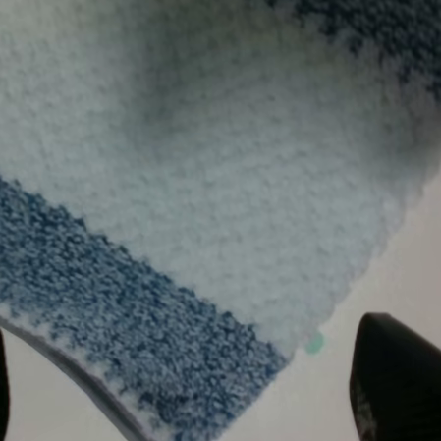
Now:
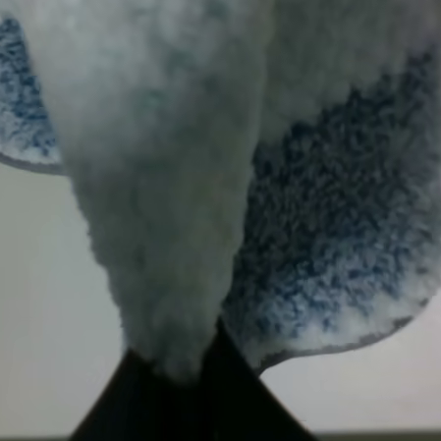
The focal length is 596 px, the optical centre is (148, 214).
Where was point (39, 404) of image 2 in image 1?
out of view
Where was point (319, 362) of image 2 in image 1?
out of view
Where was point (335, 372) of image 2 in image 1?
out of view
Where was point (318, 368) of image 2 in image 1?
out of view
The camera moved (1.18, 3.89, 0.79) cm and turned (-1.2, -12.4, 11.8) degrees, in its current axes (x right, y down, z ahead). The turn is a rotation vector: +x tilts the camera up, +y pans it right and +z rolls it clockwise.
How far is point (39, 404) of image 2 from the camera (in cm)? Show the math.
Match in image 1: out of view, so can't triangulate
Depth ≈ 28.0 cm
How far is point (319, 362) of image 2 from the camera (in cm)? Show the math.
Match in image 1: out of view, so can't triangulate
Depth ≈ 22.0 cm
